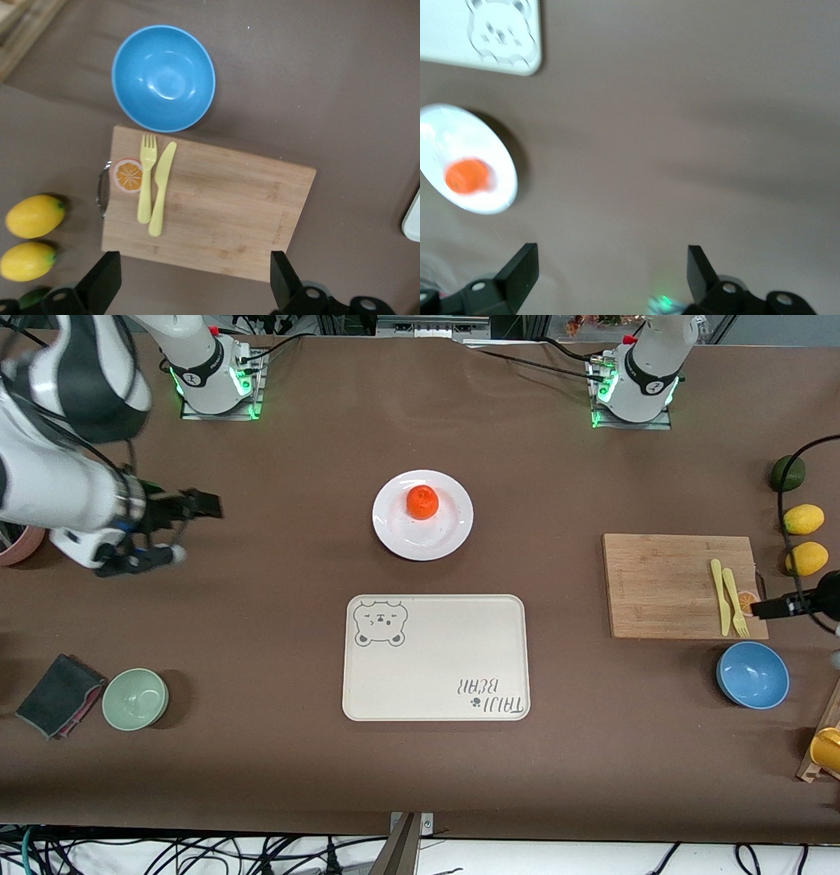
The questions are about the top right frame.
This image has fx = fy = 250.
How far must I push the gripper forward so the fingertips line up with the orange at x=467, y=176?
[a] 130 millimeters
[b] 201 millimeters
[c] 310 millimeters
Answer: [c]
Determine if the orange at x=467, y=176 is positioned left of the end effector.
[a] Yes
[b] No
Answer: [a]
